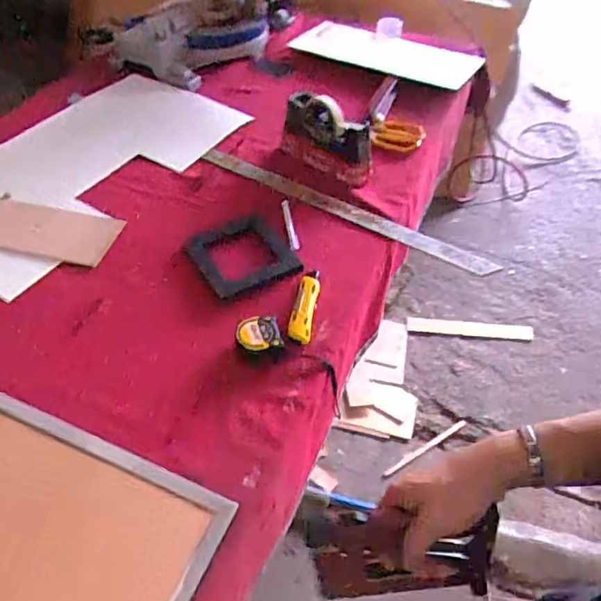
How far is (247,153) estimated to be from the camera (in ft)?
3.92

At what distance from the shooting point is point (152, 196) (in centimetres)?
106.2

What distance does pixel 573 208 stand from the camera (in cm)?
234.5

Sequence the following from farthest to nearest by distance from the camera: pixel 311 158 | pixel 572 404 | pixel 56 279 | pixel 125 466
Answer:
pixel 572 404 > pixel 311 158 > pixel 56 279 > pixel 125 466

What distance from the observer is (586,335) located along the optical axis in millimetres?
1866

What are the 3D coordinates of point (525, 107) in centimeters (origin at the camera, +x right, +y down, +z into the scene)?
(99.1, -85.0, 247.1)

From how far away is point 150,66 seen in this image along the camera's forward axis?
4.417 feet

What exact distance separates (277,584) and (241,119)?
1.07 m

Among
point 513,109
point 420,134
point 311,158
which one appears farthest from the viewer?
point 513,109

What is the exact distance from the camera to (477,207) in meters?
2.31

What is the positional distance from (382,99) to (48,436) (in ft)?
3.38

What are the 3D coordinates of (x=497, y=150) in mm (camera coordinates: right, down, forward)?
(877, -668, 2489)

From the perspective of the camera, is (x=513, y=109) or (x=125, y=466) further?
(x=513, y=109)

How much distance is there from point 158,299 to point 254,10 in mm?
1023

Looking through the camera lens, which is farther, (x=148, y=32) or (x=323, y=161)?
(x=148, y=32)

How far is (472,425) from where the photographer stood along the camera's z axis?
1.63 m

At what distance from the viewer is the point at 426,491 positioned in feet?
1.52

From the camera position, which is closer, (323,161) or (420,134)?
(323,161)

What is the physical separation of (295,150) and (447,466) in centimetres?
73.1

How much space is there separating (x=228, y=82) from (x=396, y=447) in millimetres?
1039

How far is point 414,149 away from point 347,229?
28.7cm

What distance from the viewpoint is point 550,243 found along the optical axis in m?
2.18

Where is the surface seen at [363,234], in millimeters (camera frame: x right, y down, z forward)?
(113, -120, 1011)
